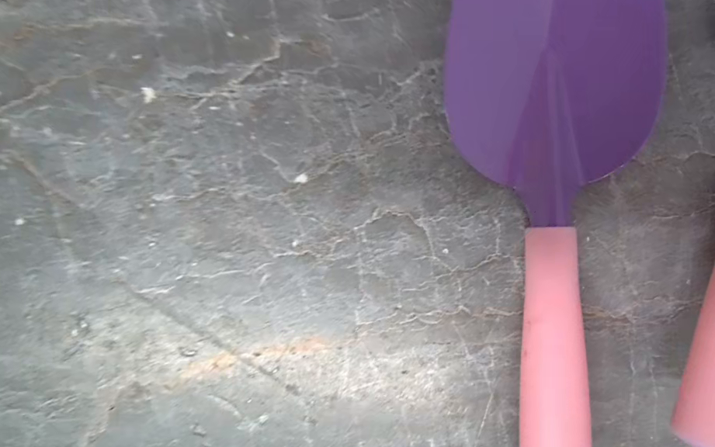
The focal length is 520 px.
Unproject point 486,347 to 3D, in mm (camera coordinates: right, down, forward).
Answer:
(49, 43, 188)

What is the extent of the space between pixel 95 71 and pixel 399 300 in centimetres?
11.9

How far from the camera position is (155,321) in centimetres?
19.9

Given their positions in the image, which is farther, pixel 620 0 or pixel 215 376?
pixel 215 376

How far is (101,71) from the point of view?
0.612ft

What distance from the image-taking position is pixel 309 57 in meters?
0.18

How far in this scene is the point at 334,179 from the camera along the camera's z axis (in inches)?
7.23

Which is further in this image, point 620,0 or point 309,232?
point 309,232

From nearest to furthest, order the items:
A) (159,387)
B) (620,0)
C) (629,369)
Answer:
(620,0) < (629,369) < (159,387)

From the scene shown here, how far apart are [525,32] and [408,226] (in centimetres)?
7.1

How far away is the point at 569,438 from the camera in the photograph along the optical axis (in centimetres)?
15.6

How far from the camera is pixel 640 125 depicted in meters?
0.16

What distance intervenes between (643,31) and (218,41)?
0.448 feet

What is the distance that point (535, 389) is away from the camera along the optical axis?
162mm

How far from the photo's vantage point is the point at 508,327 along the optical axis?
0.609 ft

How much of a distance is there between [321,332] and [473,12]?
0.375 feet

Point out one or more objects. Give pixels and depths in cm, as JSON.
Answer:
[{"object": "pink handle", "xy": [553, 374], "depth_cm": 15.9}, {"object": "grey table", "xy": [45, 195], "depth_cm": 19.6}]

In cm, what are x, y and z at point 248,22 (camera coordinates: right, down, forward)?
(-3.2, -5.9, 17.8)
